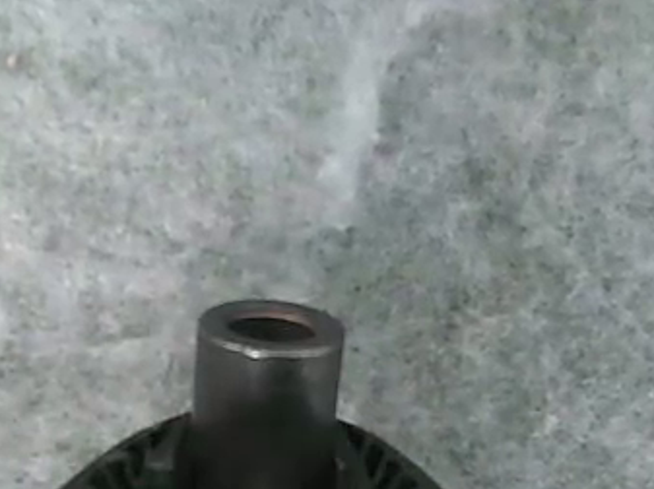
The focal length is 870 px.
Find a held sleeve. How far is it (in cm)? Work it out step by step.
Location: (261, 391)
Edge pixels: (189, 447), (335, 450)
Apparent size = √((335 - 189)² + (450 - 447)²) = 146 px
True size ≈ 2.0 cm
Depth = focal length × true size / apparent size = 870 × 2.0 / 146 = 11.9 cm
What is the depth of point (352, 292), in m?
0.143
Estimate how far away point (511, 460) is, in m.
0.146
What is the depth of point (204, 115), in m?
0.139
